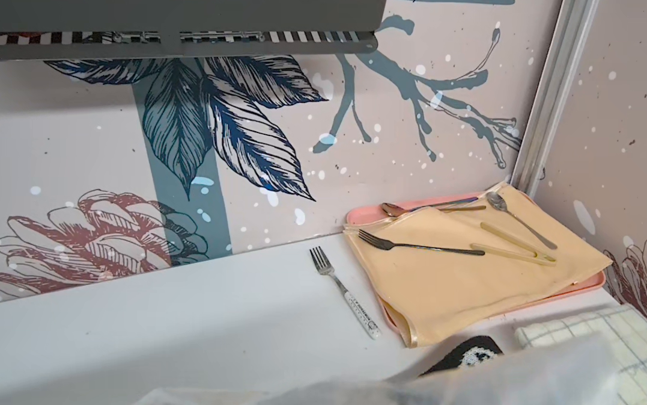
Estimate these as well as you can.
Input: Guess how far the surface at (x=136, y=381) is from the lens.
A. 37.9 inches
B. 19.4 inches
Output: B
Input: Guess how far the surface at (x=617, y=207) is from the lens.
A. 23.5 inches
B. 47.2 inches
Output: A
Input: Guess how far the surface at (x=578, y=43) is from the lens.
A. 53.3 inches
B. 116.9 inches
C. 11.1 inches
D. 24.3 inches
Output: D
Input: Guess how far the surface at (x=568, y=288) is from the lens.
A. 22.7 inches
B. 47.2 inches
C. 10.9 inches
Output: A
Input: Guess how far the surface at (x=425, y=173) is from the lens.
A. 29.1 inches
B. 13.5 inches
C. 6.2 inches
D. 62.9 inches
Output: A
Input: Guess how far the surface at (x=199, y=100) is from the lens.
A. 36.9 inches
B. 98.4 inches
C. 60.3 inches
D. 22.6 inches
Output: D
